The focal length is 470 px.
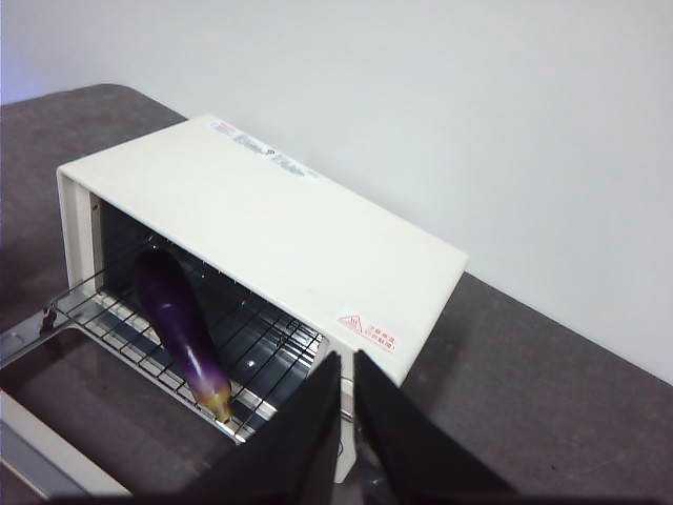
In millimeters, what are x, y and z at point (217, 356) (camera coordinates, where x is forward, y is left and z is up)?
(440, 118, -97)

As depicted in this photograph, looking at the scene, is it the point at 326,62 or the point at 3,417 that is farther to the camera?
the point at 326,62

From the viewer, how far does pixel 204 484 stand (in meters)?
0.067

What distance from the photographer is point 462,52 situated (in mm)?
671

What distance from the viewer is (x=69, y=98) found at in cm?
89.6

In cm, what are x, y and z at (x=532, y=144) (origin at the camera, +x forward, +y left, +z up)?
(69.0, -27.2, 15.4)

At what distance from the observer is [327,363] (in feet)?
0.361

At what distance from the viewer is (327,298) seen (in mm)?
398

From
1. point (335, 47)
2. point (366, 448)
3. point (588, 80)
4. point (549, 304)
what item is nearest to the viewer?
point (366, 448)

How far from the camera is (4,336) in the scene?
1.673ft

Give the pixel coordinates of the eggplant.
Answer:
[180, 320]

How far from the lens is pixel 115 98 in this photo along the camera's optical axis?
3.105 ft

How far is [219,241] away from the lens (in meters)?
0.412

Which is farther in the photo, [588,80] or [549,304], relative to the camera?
[549,304]

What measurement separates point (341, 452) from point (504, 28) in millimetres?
562

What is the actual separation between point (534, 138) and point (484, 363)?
1.091ft

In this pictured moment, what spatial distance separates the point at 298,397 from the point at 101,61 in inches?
43.45

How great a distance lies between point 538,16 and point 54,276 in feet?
2.266
